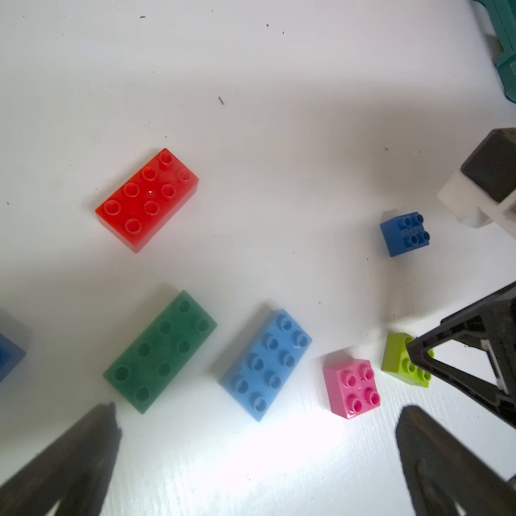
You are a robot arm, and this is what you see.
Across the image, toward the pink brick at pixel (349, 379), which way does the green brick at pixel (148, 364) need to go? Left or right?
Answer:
right
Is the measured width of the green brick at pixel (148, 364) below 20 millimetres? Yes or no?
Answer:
no
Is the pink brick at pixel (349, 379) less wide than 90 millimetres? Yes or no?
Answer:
yes
